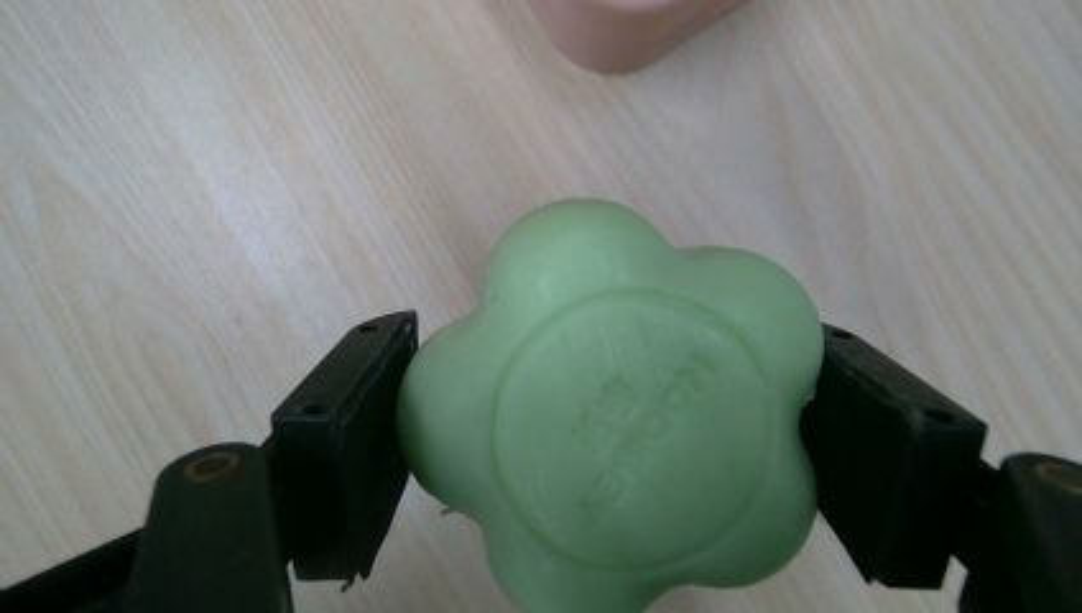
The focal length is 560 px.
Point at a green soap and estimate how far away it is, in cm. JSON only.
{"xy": [603, 402], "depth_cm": 6.9}
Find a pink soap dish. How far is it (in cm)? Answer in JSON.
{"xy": [613, 34], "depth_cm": 13.4}
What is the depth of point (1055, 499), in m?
0.058
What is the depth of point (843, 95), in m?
0.161
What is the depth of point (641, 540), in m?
0.070
